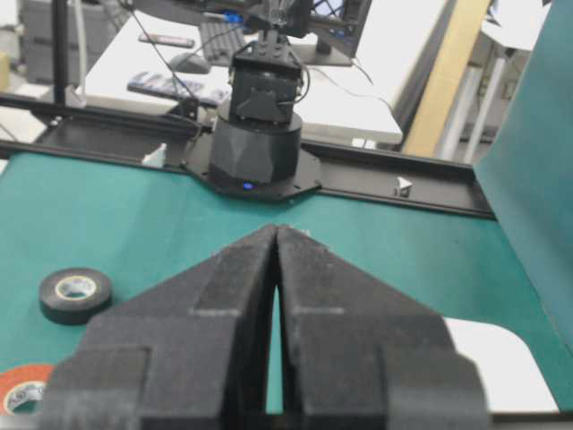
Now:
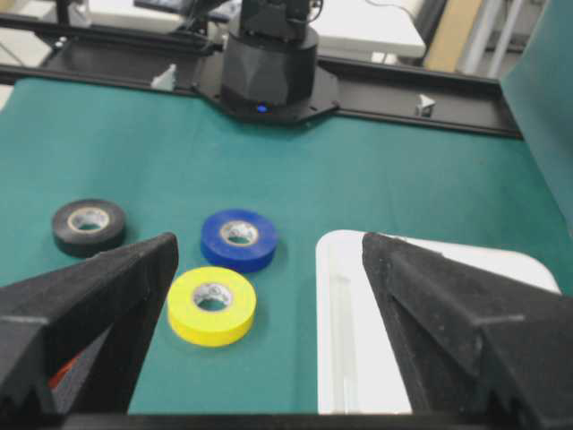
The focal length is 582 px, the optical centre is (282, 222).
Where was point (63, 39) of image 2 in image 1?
[58, 118]
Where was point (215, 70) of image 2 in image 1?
[203, 149]
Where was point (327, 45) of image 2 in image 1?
[309, 130]
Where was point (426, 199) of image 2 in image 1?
[405, 274]
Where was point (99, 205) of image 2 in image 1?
[87, 274]
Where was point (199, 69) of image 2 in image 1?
[188, 148]
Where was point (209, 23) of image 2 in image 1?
[199, 108]
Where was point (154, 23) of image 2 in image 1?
[146, 107]
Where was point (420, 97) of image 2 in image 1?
[398, 179]
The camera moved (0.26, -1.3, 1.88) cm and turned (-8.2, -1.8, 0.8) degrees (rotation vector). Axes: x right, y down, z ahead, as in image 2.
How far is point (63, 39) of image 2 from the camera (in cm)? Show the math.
Match in image 1: (58, 118)
Lens distortion: small
Without the rotation = (58, 118) rotated by (8.2, 1.8, -0.8) degrees = (69, 34)
Shift in x = 69 - 63 = 6 px, too small to triangulate
Estimated depth ≈ 85.4 cm
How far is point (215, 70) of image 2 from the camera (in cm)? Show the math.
Match in image 1: (203, 149)
Lens distortion: small
Without the rotation = (203, 149) rotated by (8.2, 1.8, -0.8) degrees = (218, 64)
Shift in y = 64 - 70 = -6 px, too small to triangulate
Estimated depth ≈ 79.3 cm
